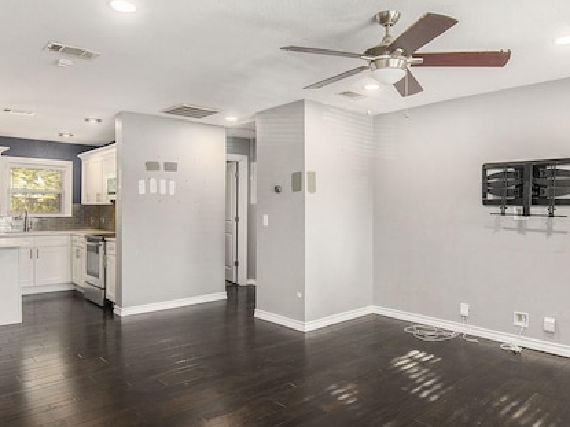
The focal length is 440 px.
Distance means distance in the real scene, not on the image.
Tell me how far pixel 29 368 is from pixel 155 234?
2.29 m

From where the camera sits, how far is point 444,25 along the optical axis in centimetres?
210

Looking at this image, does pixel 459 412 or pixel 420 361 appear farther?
pixel 420 361

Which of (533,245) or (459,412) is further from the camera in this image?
(533,245)

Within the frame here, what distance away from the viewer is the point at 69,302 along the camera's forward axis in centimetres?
631

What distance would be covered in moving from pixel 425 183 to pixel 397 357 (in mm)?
2036

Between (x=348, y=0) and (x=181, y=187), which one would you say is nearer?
(x=348, y=0)

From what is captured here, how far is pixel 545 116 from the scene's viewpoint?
404 centimetres

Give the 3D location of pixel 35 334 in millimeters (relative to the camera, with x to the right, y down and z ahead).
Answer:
(-2653, 1278, 4717)

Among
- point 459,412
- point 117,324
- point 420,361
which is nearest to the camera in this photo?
point 459,412

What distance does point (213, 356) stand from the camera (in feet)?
13.1

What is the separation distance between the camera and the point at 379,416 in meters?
2.86

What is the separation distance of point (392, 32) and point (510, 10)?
71 cm

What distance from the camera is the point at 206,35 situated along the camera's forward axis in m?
3.00

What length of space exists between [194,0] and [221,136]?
151 inches

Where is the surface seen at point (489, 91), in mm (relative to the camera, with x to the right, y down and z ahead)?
(2093, -1252, 4387)

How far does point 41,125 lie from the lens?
626 cm

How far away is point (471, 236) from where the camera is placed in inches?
181

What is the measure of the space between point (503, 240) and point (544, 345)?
40.2 inches

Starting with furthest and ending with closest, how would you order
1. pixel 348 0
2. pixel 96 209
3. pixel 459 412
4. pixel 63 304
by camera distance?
pixel 96 209, pixel 63 304, pixel 459 412, pixel 348 0

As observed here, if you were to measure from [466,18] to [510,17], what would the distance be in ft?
0.88

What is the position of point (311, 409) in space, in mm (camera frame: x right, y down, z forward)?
(177, 1305, 2953)

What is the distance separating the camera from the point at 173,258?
587cm
